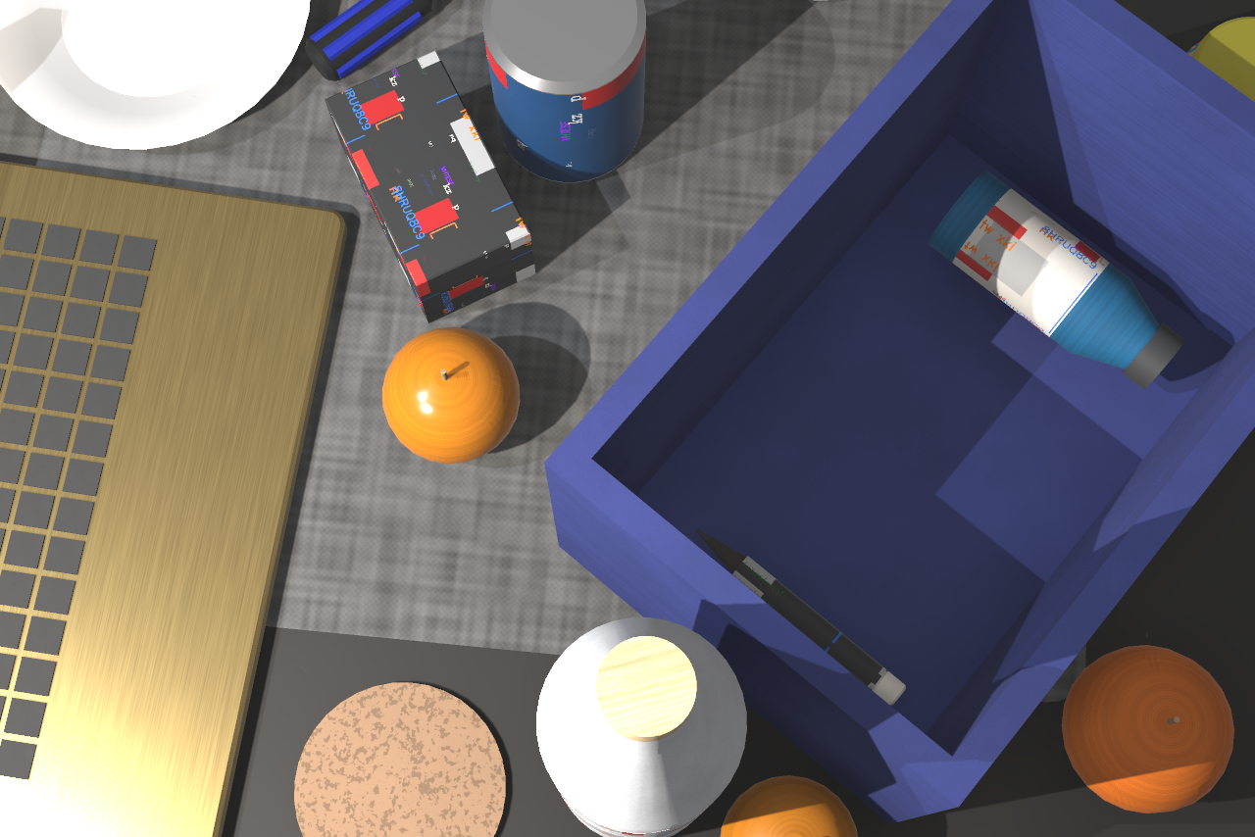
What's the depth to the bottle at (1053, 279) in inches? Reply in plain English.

Seen from the camera, the bottle at (1053, 279) lies at a depth of 32.7 in.

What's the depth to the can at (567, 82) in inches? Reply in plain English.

Seen from the camera, the can at (567, 82) lies at a depth of 30.9 in.

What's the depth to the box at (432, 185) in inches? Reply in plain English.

Seen from the camera, the box at (432, 185) lies at a depth of 32.6 in.

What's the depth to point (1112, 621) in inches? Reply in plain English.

Seen from the camera, point (1112, 621) lies at a depth of 32.9 in.

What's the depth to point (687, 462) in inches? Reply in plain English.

Seen from the camera, point (687, 462) lies at a depth of 33.5 in.

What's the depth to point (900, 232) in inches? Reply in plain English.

Seen from the camera, point (900, 232) lies at a depth of 34.7 in.

